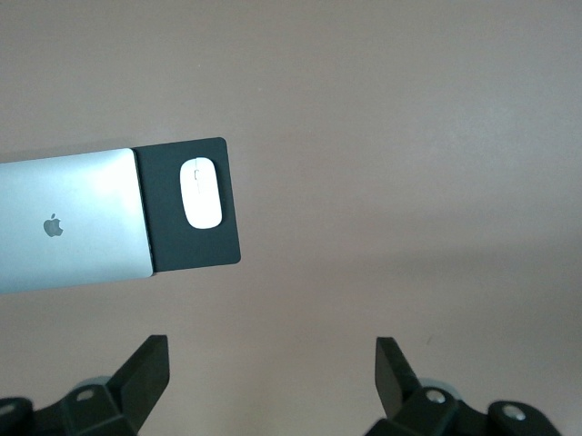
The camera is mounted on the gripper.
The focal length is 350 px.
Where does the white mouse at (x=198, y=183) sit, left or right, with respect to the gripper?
left

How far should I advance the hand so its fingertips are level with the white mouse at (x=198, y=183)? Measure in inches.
16.0 in

